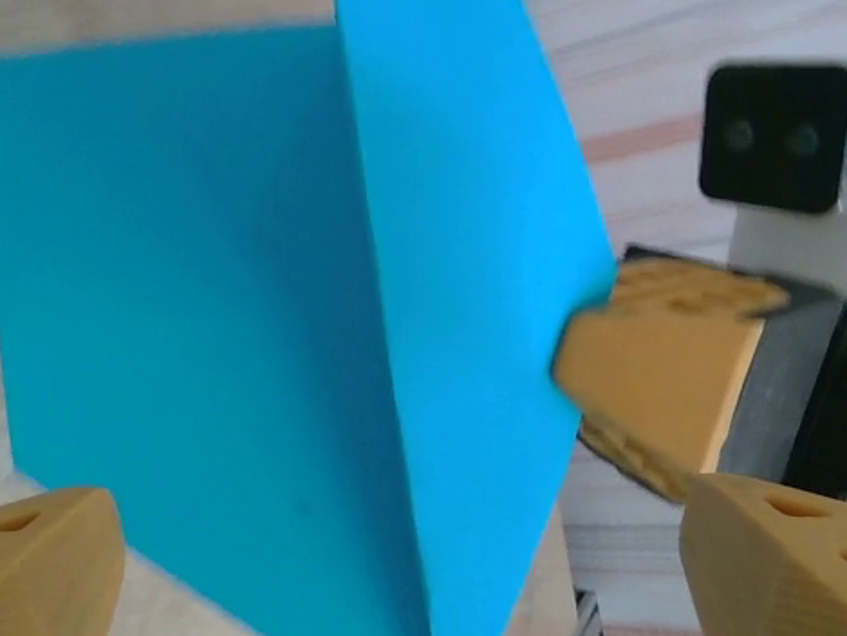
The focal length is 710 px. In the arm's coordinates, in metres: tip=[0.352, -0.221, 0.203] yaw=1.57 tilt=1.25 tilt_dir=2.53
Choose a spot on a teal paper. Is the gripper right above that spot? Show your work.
Teal paper: at (297, 255)
Spot straight below the gripper: left of the picture
Offset right in the picture ≈ 0.020 m
Offset up in the picture ≈ 0.053 m
Picture right, in the arm's axes = (cos(yaw), sin(yaw)) = (cos(1.57), sin(1.57)) = (0.001, 1.000)
Picture up, in the arm's axes = (-sin(yaw), cos(yaw)) = (-1.000, 0.001)
Move = offset right * picture right + offset up * picture up = 0.020 * (0.001, 1.000) + 0.053 * (-1.000, 0.001) = (-0.053, 0.020) m
New position = tip + move = (0.352, -0.221) + (-0.053, 0.020) = (0.299, -0.201) m
Length of the move = sqrt((-0.053)^2 + 0.020^2) = 0.057 m
Lined up (within 0.02 m)? 0.057 >= 0.02, so no
